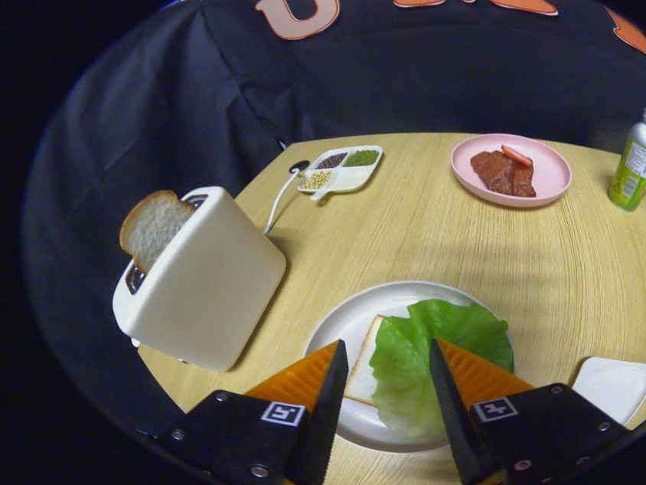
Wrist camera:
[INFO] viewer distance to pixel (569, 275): 18 centimeters.
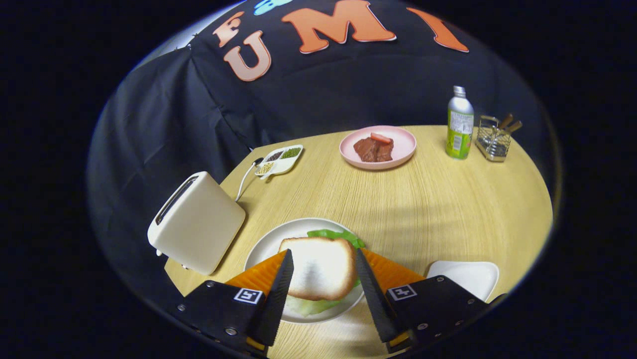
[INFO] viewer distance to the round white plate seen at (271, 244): 26 centimeters.
